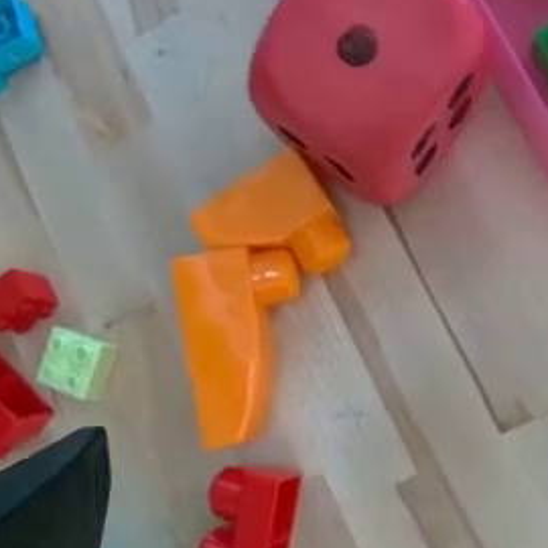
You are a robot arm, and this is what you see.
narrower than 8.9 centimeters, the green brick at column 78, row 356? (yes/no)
Yes
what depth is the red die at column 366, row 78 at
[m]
0.262 meters
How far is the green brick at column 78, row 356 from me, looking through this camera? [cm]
35.2 centimeters
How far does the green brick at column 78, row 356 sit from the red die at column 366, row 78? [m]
0.202 meters
